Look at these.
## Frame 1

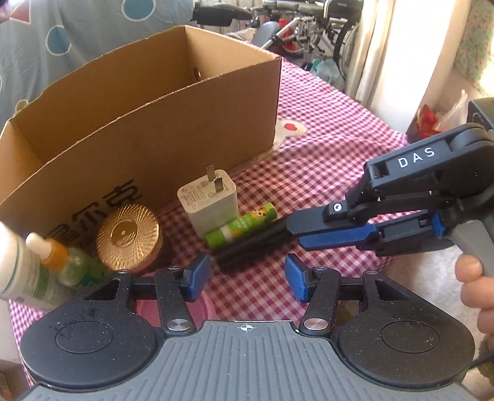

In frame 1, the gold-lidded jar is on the left.
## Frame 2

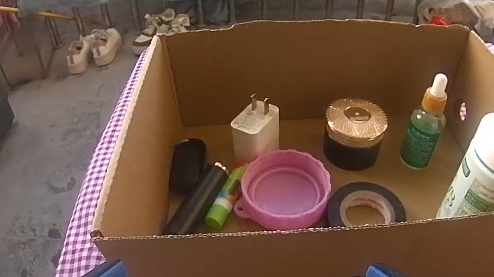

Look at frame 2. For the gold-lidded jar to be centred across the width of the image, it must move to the left.
